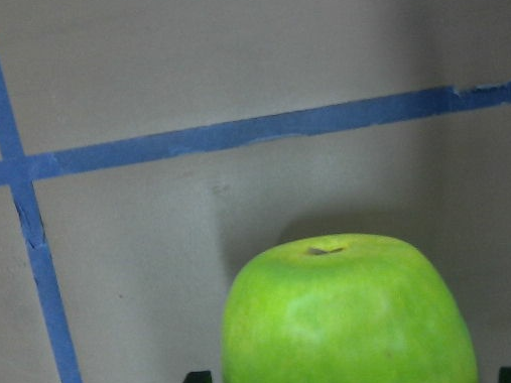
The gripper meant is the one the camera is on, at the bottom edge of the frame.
Question: What's the sideways correction so the jaws line up with the green apple at [348, 356]? (in cm) Digits only. Positive means right.
Answer: -0.3

Question: What's the camera's distance to the green apple at [348, 356]? (in cm) Digits only.
Answer: 13.2

